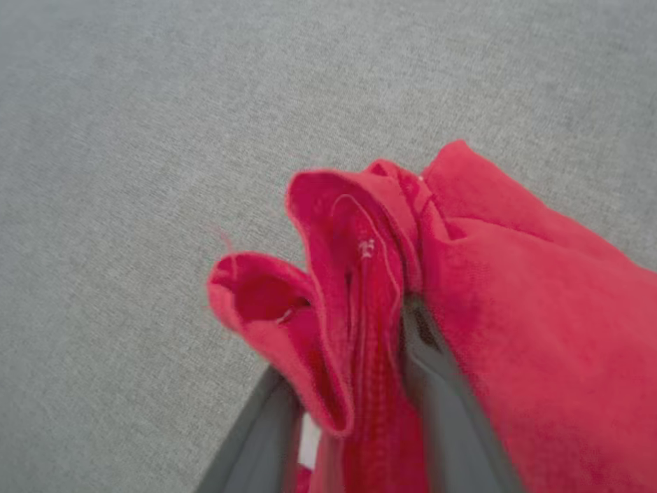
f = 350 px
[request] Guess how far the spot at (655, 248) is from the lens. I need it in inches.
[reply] About 4.9 inches
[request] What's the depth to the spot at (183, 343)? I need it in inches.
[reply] About 6.1 inches
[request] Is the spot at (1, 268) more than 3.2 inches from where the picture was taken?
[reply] Yes
